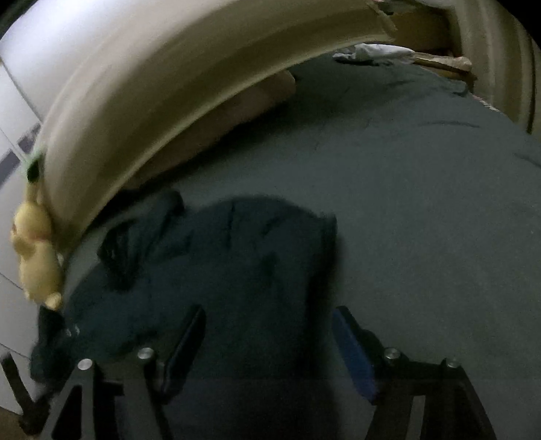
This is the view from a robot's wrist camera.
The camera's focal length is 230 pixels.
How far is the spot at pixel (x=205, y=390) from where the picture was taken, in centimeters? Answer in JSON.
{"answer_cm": 11.8}
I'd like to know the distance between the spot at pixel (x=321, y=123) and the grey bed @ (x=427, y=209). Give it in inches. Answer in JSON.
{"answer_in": 9.8}
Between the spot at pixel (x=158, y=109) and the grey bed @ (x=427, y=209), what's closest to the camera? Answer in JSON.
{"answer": "grey bed @ (x=427, y=209)"}
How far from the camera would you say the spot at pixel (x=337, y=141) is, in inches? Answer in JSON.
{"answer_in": 12.4}
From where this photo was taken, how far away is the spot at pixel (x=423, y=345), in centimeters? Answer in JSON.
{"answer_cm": 11.7}
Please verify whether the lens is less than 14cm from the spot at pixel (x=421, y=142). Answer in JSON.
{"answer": false}
